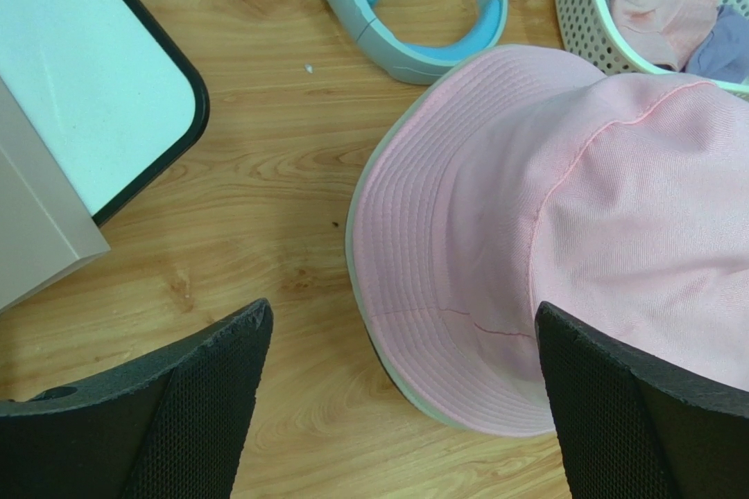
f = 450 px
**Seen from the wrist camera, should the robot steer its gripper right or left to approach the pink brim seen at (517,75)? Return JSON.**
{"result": "right"}

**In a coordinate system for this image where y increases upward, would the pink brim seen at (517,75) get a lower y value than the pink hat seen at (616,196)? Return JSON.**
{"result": "no"}

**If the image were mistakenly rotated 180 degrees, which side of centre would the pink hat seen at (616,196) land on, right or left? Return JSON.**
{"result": "left"}

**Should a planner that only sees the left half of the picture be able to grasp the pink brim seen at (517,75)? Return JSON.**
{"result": "no"}

